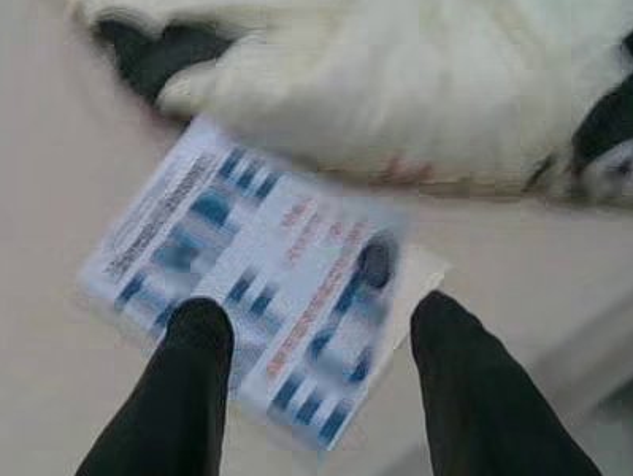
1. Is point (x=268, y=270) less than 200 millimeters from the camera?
No.
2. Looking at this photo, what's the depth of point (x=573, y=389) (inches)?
About 17.6 inches.
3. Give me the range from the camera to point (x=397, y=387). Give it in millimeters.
About 380 millimeters.
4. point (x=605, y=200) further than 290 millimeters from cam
Yes.
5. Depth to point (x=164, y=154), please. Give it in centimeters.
About 47.1 centimeters.
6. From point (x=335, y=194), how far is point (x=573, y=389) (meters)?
About 0.208 meters.
